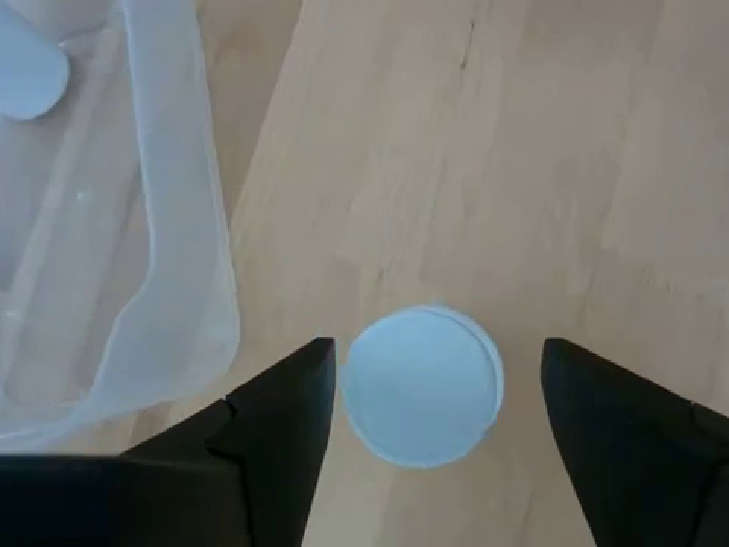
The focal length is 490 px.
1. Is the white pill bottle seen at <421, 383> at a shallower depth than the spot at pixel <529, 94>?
yes
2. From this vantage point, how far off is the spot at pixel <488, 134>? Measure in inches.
Roughly 7.4 in from the viewpoint.
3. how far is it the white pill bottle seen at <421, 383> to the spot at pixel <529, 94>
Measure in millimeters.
Best guess: 127 mm.
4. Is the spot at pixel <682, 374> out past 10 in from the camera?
no
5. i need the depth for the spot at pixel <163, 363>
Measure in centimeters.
Maybe 20.5 cm.
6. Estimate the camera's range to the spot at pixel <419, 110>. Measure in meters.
Roughly 0.195 m.
